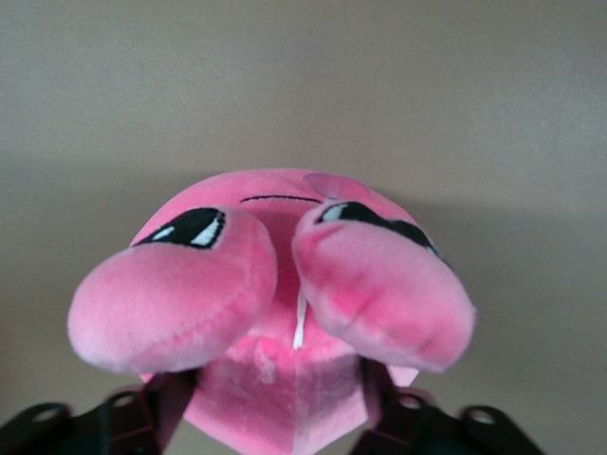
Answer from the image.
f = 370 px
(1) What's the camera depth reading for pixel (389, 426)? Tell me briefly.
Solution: The depth of pixel (389, 426) is 9.9 cm.
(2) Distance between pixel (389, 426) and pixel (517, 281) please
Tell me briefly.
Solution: The estimated distance from pixel (517, 281) to pixel (389, 426) is 22.4 cm.
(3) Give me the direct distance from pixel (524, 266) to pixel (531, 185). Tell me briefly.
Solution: The vector from pixel (524, 266) to pixel (531, 185) has a length of 6.1 cm.
